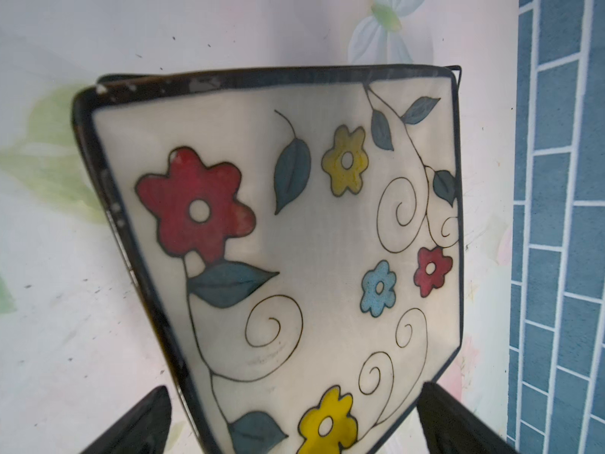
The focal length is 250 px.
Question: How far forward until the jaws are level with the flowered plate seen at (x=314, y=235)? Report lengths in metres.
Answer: I'd say 0.060m.

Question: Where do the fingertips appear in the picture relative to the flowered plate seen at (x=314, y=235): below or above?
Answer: The fingertips appear below the flowered plate seen at (x=314, y=235) in the picture.

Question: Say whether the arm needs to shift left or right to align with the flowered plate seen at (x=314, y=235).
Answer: My answer: right.

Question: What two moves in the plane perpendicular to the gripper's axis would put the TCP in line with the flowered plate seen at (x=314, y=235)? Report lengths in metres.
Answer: You'd move 0.012m to the right and 0.033m up.

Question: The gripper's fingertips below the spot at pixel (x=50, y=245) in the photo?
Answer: Yes.

